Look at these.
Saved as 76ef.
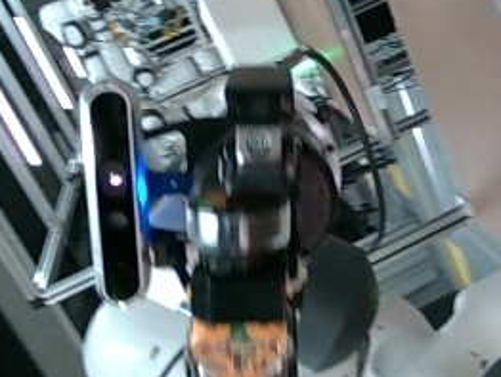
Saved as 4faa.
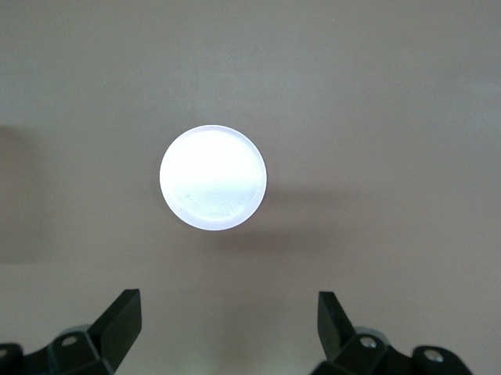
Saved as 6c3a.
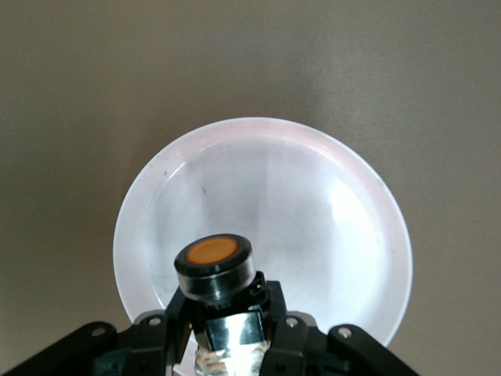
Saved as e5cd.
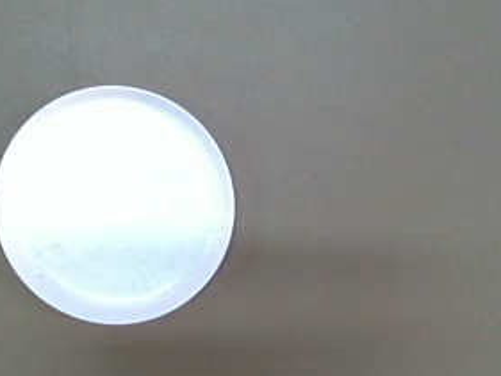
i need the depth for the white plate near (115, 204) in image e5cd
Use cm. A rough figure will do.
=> The white plate near (115, 204) in image e5cd lies at roughly 54 cm from the camera.
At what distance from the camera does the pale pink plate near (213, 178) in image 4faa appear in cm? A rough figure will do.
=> The distance between the lens and the pale pink plate near (213, 178) in image 4faa is 54 cm.
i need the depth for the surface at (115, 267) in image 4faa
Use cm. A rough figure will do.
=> From the lens, the surface at (115, 267) in image 4faa is about 57 cm away.
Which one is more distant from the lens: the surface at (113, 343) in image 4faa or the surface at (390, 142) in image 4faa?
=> Comparing the surface at (390, 142) in image 4faa and the surface at (113, 343) in image 4faa, the more distant object is the surface at (390, 142) in image 4faa.
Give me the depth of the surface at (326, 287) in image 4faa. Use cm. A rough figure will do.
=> The distance between the camera and the surface at (326, 287) in image 4faa comes out to 58 cm.
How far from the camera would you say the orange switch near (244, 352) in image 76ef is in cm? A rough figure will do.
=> The orange switch near (244, 352) in image 76ef is at a depth of 38 cm.
